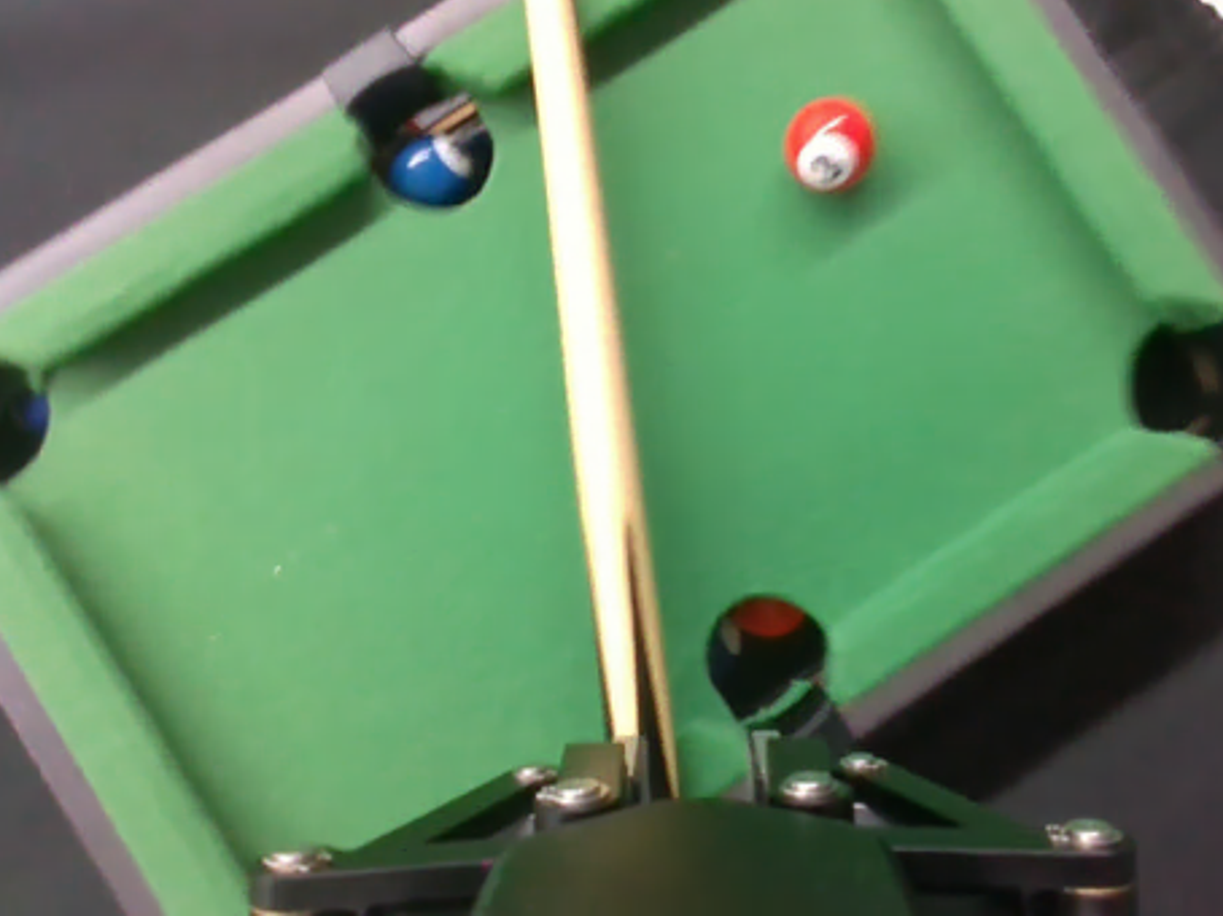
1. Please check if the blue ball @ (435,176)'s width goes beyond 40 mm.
no
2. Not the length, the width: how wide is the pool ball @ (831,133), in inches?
0.9 in
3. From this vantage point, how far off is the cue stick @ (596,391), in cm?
31.5 cm or so.
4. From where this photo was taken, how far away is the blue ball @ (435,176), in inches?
Maybe 13.3 in.
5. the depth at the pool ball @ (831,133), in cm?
The camera is 32.2 cm from the pool ball @ (831,133).
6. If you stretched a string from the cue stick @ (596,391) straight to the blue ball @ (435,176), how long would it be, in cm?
I'd say 8.0 cm.
